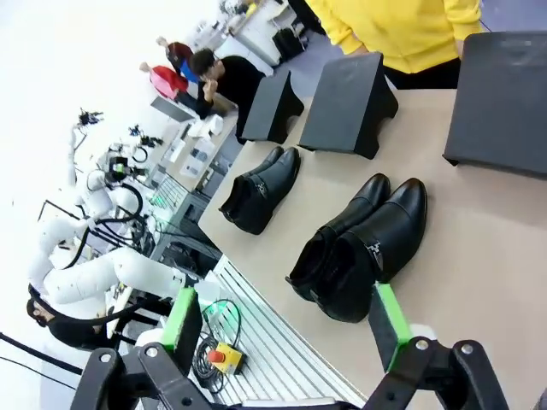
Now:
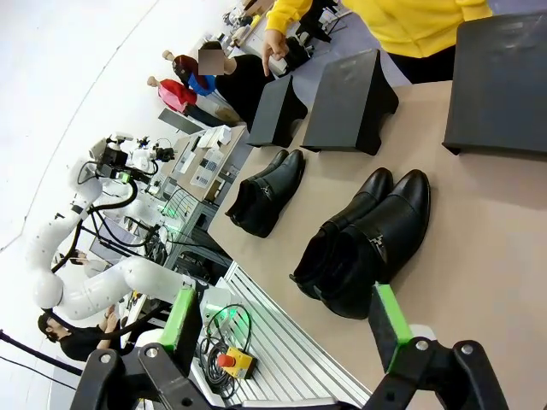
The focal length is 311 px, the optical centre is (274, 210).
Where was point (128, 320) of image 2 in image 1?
[115, 309]
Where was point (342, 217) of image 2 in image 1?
[339, 222]
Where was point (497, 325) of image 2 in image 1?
[487, 335]
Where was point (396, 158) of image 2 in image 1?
[394, 164]
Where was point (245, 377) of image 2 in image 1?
[234, 373]
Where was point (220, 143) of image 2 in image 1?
[211, 133]
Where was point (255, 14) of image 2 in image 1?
[251, 3]
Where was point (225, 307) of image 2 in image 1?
[214, 302]
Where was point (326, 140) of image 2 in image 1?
[324, 141]
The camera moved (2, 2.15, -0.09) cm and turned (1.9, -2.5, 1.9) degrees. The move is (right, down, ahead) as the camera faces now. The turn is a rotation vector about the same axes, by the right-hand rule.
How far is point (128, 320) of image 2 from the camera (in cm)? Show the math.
Match in image 1: (115, 309)
Lens distortion: too large to triangulate
Depth ~ 214.3 cm
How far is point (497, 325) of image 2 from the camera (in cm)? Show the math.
Match in image 1: (487, 335)
Lens distortion: too large to triangulate
Depth ~ 29.7 cm
